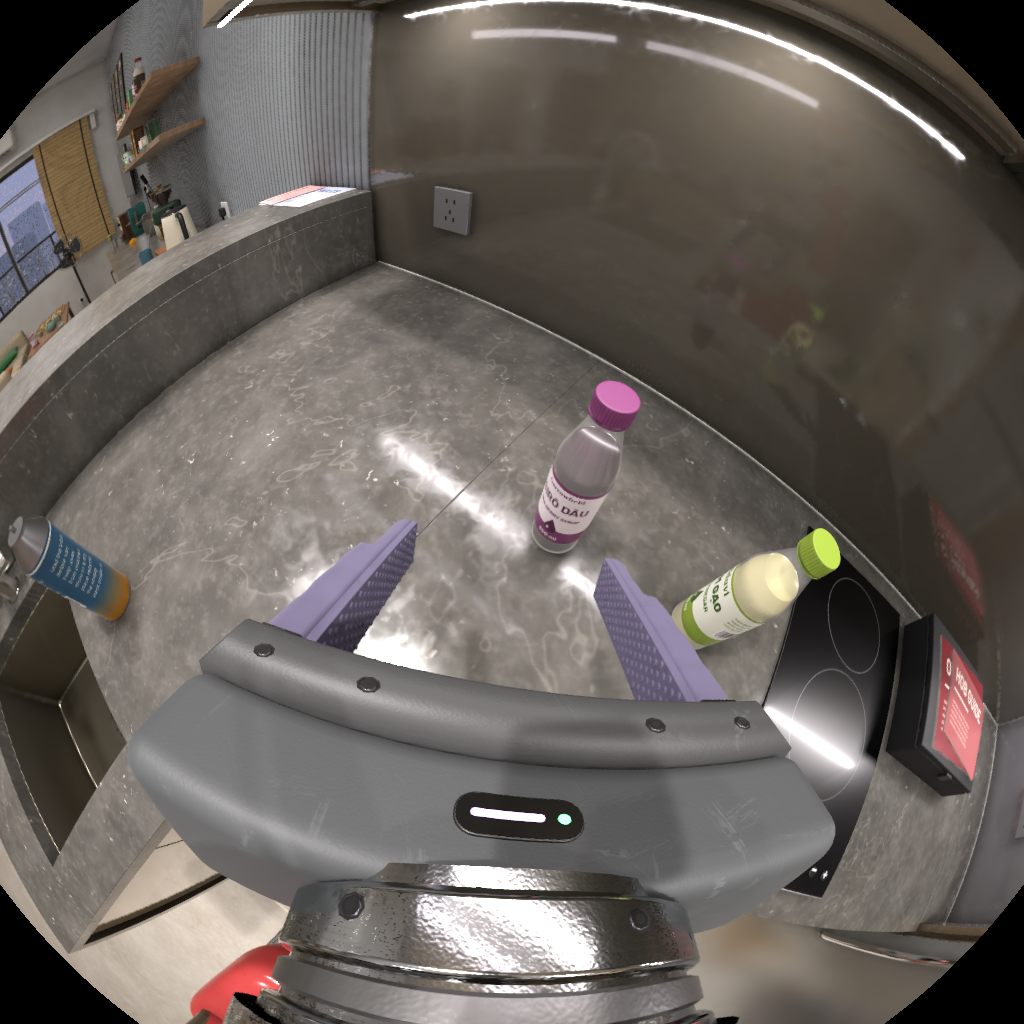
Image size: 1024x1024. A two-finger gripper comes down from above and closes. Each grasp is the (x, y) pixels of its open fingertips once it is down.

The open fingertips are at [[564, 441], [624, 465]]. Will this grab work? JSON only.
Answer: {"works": false, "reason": "slips"}

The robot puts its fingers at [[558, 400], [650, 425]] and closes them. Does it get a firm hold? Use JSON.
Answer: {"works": true}

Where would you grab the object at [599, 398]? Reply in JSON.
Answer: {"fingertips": [[572, 410], [638, 441]]}

